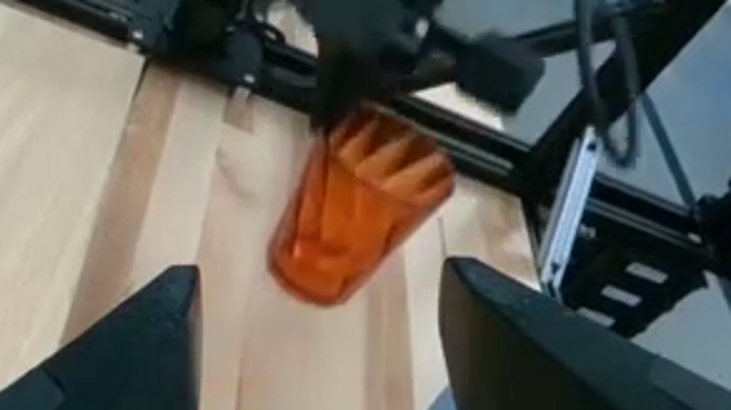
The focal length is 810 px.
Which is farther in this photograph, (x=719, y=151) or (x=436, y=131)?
(x=719, y=151)

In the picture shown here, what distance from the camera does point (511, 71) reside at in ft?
1.45

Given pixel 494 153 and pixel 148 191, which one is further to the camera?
pixel 494 153

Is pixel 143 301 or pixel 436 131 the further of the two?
pixel 436 131

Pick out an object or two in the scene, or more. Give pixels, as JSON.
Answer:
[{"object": "cup", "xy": [341, 208]}]

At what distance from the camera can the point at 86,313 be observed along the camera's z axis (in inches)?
20.28

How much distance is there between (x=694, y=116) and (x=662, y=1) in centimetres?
346.2

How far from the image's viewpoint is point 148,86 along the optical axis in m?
0.70

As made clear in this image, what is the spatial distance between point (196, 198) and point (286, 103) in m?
0.18

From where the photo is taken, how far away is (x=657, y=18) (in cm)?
73.3

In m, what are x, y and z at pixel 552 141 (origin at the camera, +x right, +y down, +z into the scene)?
(0.181, -0.065, 0.841)

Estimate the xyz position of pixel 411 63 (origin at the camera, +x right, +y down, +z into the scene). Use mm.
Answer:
(24, -77, 448)

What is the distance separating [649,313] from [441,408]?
0.54 metres

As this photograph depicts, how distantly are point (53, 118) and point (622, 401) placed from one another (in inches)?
15.18

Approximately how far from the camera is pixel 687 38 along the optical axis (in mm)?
736

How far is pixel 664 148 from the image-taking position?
346.5 cm

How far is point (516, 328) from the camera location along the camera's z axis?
86mm

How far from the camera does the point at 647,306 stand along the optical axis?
992 millimetres
